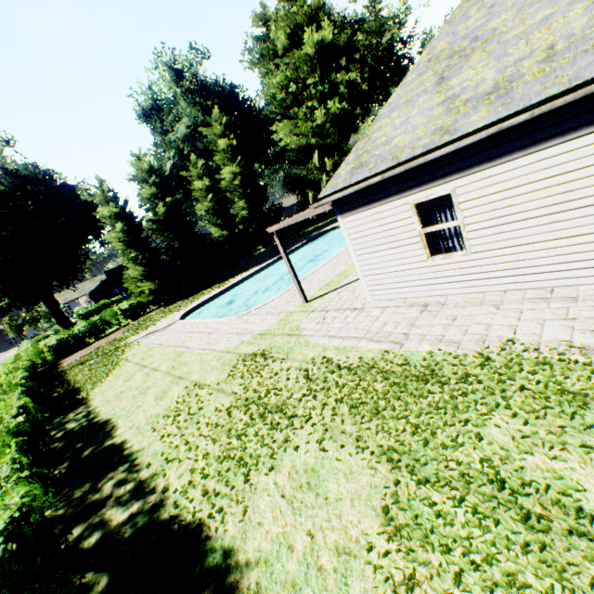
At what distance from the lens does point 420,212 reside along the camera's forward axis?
291 inches

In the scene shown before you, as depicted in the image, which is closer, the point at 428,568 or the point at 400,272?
the point at 428,568

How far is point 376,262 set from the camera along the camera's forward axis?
8.45m

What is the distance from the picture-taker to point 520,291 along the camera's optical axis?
6.38m

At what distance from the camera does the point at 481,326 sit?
19.2ft

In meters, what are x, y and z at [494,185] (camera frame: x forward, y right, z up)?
(5.86, 3.89, 2.21)

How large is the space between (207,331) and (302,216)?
731 centimetres

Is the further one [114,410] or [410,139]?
[114,410]

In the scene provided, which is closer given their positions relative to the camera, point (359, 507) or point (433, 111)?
point (359, 507)

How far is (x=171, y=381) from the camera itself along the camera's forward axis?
9914 millimetres

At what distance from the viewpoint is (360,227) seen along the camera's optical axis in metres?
8.23

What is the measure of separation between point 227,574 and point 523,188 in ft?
25.1

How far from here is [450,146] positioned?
5.86 metres

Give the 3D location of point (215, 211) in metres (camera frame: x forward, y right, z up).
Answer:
(32.03, -8.76, 9.26)

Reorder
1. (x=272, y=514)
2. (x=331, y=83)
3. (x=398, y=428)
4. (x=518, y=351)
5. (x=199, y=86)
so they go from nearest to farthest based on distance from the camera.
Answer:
1. (x=272, y=514)
2. (x=398, y=428)
3. (x=518, y=351)
4. (x=331, y=83)
5. (x=199, y=86)

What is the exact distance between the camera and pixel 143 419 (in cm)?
822

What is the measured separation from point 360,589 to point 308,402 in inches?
123

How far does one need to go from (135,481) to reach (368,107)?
39.5 m

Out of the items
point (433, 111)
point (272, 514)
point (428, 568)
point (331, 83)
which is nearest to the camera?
point (428, 568)

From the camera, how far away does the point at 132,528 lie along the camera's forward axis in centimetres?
477

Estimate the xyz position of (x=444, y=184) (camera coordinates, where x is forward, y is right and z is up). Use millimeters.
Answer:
(6410, 3175, 2434)

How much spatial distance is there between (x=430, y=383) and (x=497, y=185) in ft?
13.5

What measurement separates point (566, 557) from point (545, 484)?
601 millimetres
